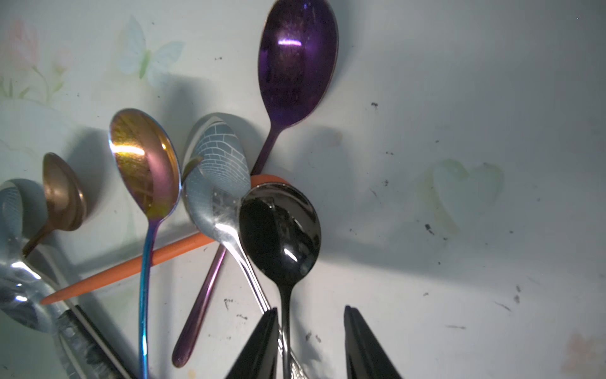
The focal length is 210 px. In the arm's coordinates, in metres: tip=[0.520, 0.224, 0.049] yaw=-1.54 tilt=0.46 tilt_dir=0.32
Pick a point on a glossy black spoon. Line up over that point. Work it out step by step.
Glossy black spoon: pixel (278, 229)
Going straight down, the gripper lands at: (311, 282)
Gap right in the picture ~ -0.012 m
Gap up in the picture ~ 0.034 m
Picture right, in the arm's axes = (cos(yaw), sin(yaw)) = (cos(-1.54), sin(-1.54)) = (0.031, -1.000)
Picture up, in the arm's axes = (-sin(yaw), cos(yaw)) = (1.000, 0.031)
Move = gap right * picture right + gap up * picture up = -0.012 * (0.031, -1.000) + 0.034 * (1.000, 0.031) = (0.034, 0.013) m
Target = tip + move = (0.520, 0.224) + (0.034, 0.013) = (0.554, 0.237) m
Distance to move = sqrt(0.034**2 + 0.013**2) = 0.036 m
Lined up already (within 0.02 m)? 0.036 >= 0.02, so no
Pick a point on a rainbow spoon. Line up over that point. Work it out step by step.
Rainbow spoon: pixel (144, 165)
Going straight down, the gripper lands at: (311, 282)
Gap right in the picture ~ -0.086 m
Gap up in the picture ~ 0.063 m
Picture right, in the arm's axes = (cos(yaw), sin(yaw)) = (cos(-1.54), sin(-1.54)) = (0.031, -1.000)
Picture up, in the arm's axes = (-sin(yaw), cos(yaw)) = (1.000, 0.031)
Move = gap right * picture right + gap up * picture up = -0.086 * (0.031, -1.000) + 0.063 * (1.000, 0.031) = (0.060, 0.088) m
Target = tip + move = (0.520, 0.224) + (0.060, 0.088) = (0.580, 0.312) m
Distance to move = sqrt(0.060**2 + 0.088**2) = 0.107 m
Lined up already (within 0.02 m)? 0.107 >= 0.02, so no
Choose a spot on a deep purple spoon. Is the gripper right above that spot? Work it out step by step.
Deep purple spoon: pixel (297, 62)
Going straight down, the gripper lands at: (311, 282)
Gap right in the picture ~ -0.006 m
Gap up in the picture ~ 0.109 m
Picture right, in the arm's axes = (cos(yaw), sin(yaw)) = (cos(-1.54), sin(-1.54)) = (0.031, -1.000)
Picture up, in the arm's axes = (-sin(yaw), cos(yaw)) = (1.000, 0.031)
Move = gap right * picture right + gap up * picture up = -0.006 * (0.031, -1.000) + 0.109 * (1.000, 0.031) = (0.109, 0.009) m
Target = tip + move = (0.520, 0.224) + (0.109, 0.009) = (0.629, 0.233) m
Distance to move = sqrt(0.109**2 + 0.009**2) = 0.109 m
Lined up (within 0.02 m)? 0.109 >= 0.02, so no
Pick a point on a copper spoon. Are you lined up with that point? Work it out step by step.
Copper spoon: pixel (63, 193)
Going straight down, the gripper lands at: (311, 282)
Gap right in the picture ~ -0.147 m
Gap up in the picture ~ 0.049 m
Picture right, in the arm's axes = (cos(yaw), sin(yaw)) = (cos(-1.54), sin(-1.54)) = (0.031, -1.000)
Picture up, in the arm's axes = (-sin(yaw), cos(yaw)) = (1.000, 0.031)
Move = gap right * picture right + gap up * picture up = -0.147 * (0.031, -1.000) + 0.049 * (1.000, 0.031) = (0.044, 0.149) m
Target = tip + move = (0.520, 0.224) + (0.044, 0.149) = (0.564, 0.373) m
Distance to move = sqrt(0.044**2 + 0.149**2) = 0.155 m
Lined up (within 0.02 m)? 0.155 >= 0.02, so no
